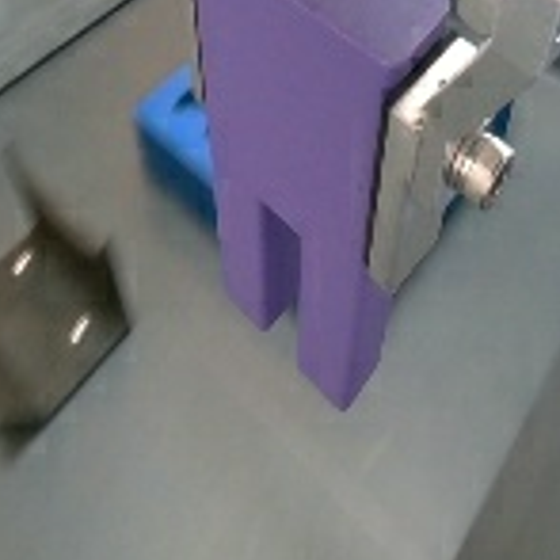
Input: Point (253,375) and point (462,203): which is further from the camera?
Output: point (462,203)
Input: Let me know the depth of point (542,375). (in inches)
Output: 16.4 in
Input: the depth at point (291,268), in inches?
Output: 7.1 in
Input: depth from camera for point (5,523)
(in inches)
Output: 14.9 in
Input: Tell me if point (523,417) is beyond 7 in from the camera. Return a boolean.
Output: true
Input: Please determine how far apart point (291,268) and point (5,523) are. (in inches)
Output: 11.5 in
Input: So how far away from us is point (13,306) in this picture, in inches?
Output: 17.8 in
